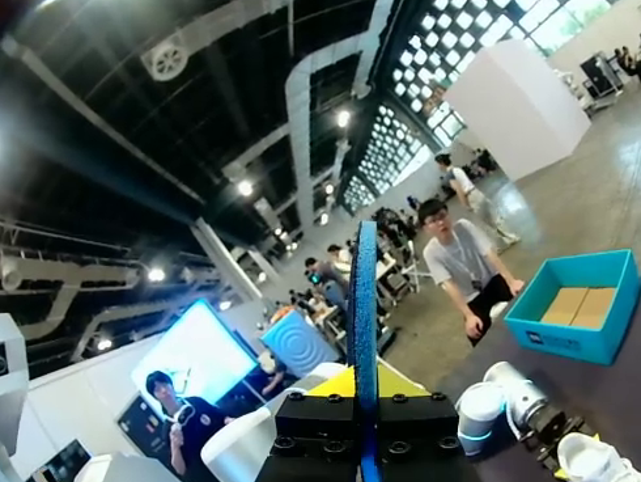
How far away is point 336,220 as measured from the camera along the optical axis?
292.91 inches

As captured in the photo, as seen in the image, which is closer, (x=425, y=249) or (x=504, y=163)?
(x=425, y=249)

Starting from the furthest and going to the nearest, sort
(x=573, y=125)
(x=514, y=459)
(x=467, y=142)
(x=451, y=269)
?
(x=467, y=142)
(x=573, y=125)
(x=451, y=269)
(x=514, y=459)

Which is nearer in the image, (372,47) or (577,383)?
(577,383)

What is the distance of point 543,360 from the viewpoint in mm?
549

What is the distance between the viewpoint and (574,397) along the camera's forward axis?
1.174 ft

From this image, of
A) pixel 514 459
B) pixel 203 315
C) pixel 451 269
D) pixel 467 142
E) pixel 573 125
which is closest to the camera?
pixel 514 459

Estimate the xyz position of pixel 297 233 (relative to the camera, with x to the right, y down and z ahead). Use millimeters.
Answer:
(-630, -200, 7552)

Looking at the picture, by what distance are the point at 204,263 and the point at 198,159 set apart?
3078 millimetres

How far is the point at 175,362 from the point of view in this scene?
1.777 meters

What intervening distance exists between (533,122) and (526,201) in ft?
5.598

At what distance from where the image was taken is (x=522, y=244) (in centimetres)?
279.2

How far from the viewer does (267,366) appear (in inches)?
174.25

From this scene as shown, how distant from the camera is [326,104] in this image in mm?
6046

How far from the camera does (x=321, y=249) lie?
729.7cm

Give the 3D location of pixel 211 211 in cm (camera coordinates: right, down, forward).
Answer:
(-273.9, -76.1, 648.7)

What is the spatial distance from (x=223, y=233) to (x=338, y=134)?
4115 mm

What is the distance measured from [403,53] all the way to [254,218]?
6.103 m

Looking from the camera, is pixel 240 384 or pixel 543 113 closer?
pixel 240 384

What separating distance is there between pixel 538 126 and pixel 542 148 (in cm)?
48.6

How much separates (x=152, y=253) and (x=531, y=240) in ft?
23.657

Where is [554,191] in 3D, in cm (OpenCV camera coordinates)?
(350.4, -87.0, 306.2)

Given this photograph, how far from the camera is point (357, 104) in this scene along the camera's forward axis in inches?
268.75
